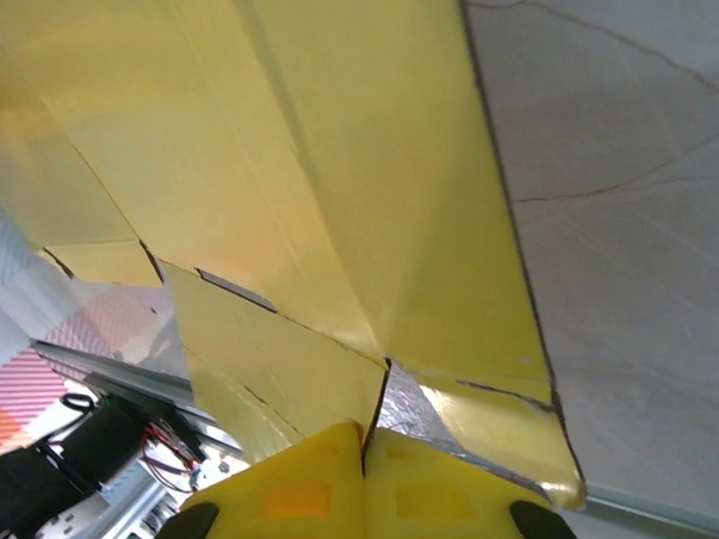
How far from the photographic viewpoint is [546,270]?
95mm

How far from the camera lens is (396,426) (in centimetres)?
17.4

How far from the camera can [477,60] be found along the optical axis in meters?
0.078

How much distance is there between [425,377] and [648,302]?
7.0 cm

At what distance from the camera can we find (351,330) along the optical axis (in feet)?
0.490

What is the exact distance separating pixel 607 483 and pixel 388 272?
8.3 cm

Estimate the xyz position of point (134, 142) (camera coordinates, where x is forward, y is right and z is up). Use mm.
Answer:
(155, -75, 42)

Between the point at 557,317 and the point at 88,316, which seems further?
the point at 88,316

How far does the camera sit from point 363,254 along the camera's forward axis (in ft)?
0.401

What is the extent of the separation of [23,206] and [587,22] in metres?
0.303

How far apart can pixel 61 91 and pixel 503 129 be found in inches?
6.16

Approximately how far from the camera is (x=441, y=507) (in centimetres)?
7.1

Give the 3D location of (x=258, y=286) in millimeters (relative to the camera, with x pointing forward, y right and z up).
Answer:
(165, -36, -6)

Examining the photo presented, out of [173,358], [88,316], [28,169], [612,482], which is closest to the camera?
[612,482]

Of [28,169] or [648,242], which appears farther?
[28,169]

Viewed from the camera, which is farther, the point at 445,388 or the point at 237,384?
the point at 237,384

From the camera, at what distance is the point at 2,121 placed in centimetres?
20.7

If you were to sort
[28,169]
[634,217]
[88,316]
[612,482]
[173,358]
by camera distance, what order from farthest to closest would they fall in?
[88,316] → [173,358] → [28,169] → [612,482] → [634,217]

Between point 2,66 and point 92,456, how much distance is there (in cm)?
33.4

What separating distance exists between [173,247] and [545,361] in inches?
5.69

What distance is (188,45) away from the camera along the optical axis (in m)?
0.113

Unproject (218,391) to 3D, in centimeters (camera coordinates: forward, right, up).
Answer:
(25.9, -7.8, -6.8)

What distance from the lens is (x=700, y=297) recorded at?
0.081 m
